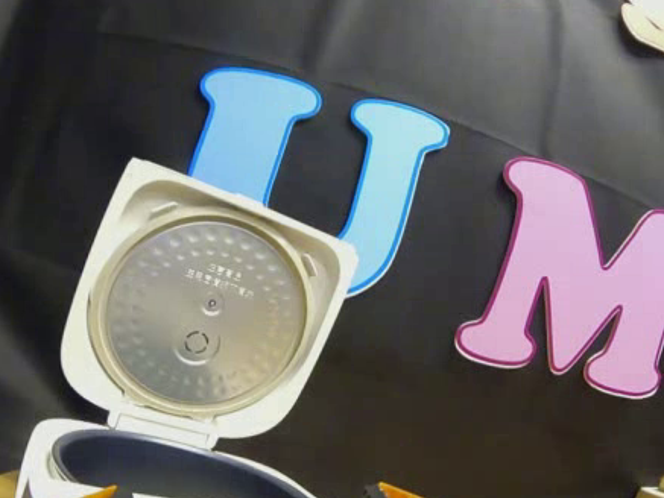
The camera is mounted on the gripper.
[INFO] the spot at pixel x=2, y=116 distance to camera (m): 0.602
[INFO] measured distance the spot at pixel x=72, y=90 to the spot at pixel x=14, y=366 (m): 0.476
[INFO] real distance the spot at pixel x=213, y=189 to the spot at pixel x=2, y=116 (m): 0.488
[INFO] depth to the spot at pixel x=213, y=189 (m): 0.398
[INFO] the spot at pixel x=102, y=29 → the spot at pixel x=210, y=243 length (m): 0.520
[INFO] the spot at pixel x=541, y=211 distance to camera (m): 0.603
